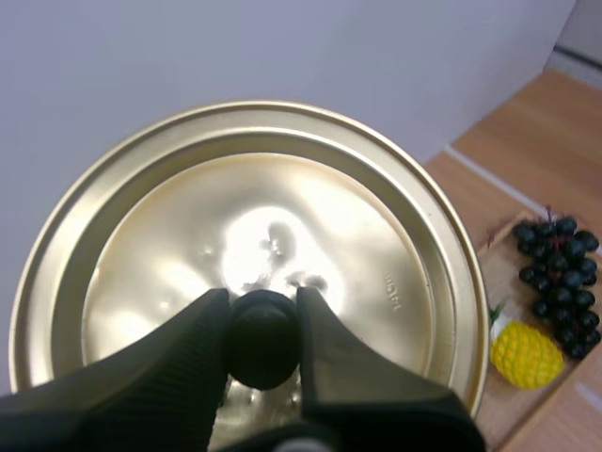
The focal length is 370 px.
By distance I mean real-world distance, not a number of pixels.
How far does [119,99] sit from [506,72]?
1.741 ft

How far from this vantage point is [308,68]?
11.26 inches

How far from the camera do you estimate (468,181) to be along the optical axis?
1.872 ft

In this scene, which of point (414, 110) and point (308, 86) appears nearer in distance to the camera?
point (308, 86)

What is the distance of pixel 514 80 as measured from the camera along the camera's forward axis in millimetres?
566

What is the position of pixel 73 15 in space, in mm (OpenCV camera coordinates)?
(-109, -96, 171)

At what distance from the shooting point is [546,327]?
426 millimetres

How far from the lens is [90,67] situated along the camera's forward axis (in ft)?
0.618

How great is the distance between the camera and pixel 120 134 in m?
0.222

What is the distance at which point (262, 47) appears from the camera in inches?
9.77

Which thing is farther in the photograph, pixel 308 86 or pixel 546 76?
pixel 546 76

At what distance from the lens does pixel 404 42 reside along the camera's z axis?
1.116 ft

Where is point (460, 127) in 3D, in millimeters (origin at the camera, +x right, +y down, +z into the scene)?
(230, -138, 543)

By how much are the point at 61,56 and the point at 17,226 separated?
105mm

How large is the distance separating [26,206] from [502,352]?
42.8 cm

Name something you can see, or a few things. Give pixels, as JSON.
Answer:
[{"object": "lid", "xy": [368, 245]}]

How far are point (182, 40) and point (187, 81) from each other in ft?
0.083

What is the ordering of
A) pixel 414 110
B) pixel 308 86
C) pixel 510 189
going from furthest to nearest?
1. pixel 510 189
2. pixel 414 110
3. pixel 308 86
